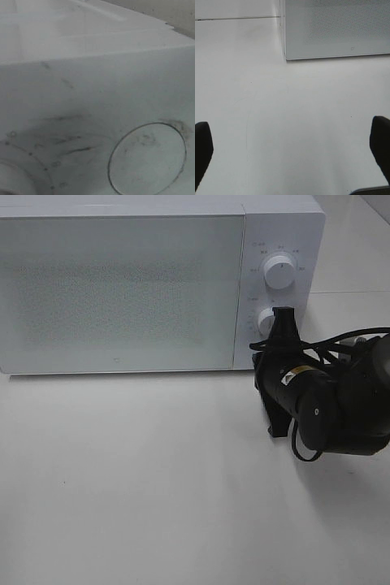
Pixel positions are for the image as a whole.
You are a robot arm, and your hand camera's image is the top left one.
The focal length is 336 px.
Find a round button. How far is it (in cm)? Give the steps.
Position in the image: (147, 160)
Edge pixels: (113, 188), (181, 133)
Size in pixels = sqrt((181 - 113)^2 + (188 - 133)^2) = 87 px
Physical size: about 3.5 cm
Depth = focal length * physical size / size in pixels = 336 * 3.5 / 87 = 13.5 cm
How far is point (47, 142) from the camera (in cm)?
11.4
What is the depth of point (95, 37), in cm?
13.3
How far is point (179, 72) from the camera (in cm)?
12.7
